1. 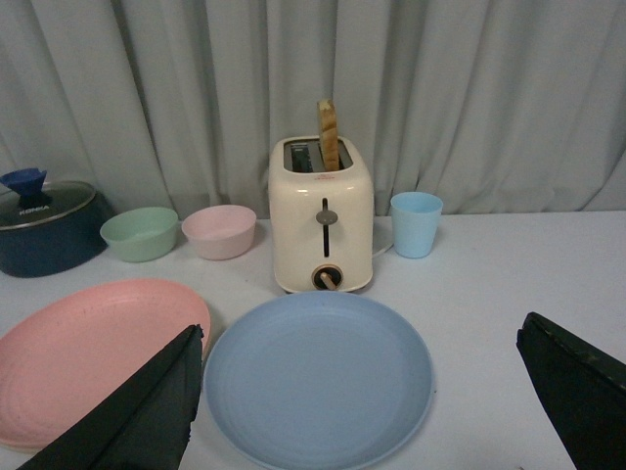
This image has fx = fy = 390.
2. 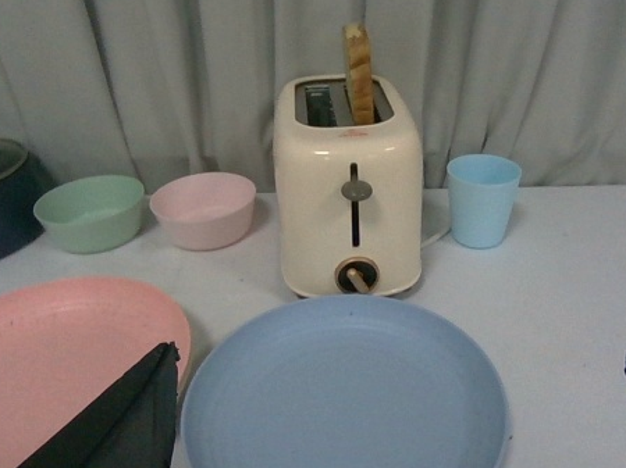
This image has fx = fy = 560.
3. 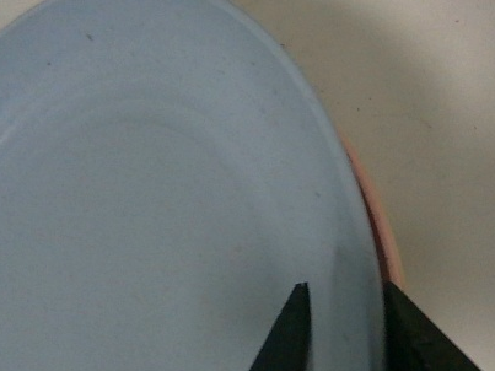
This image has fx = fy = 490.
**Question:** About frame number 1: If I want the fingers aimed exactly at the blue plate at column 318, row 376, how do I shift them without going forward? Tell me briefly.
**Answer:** Slide 0.004 m left and 0.254 m down.

